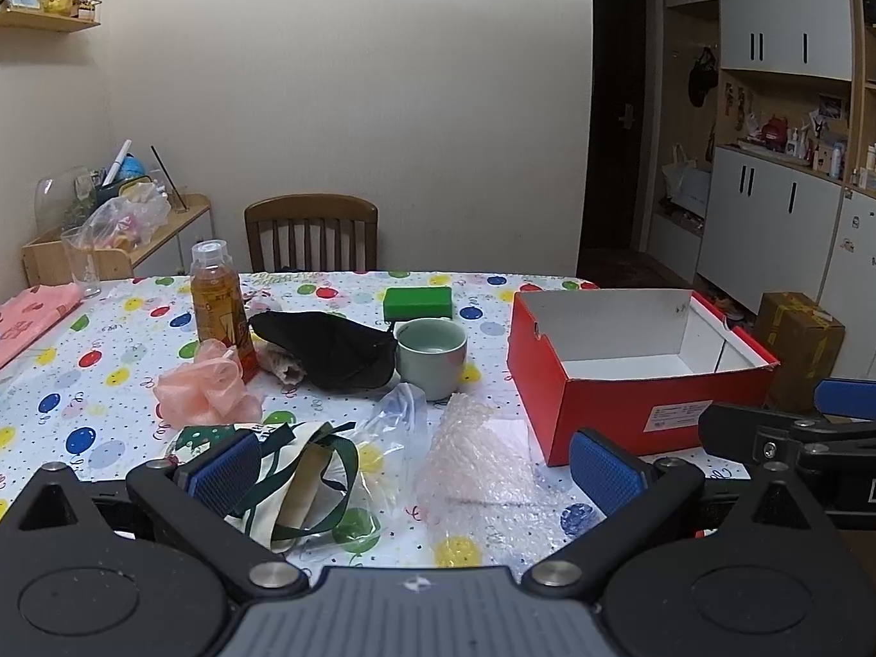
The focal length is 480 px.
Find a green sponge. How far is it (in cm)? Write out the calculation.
Position in the image: (418, 303)
Edges: (382, 306), (452, 301)
Span in pixels = sqrt((452 - 382)^2 + (306 - 301)^2) = 70 px
Physical span ≈ 10.5 cm
Distance from the camera = focal length * physical span / span in pixels = 480 * 10.5 / 70 = 72.0 cm
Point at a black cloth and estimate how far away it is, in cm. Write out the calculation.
Position in the image: (328, 347)
Edges: (257, 335), (395, 369)
Span in pixels = sqrt((395 - 257)^2 + (369 - 335)^2) = 142 px
Physical span ≈ 16.5 cm
Distance from the camera = focal length * physical span / span in pixels = 480 * 16.5 / 142 = 55.8 cm
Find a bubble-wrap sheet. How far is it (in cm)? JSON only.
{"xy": [479, 462], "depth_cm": 45.2}
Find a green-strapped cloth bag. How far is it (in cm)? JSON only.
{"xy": [299, 469], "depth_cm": 37.4}
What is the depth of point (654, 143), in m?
2.744
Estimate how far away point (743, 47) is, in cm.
172.5
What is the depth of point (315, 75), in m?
1.291
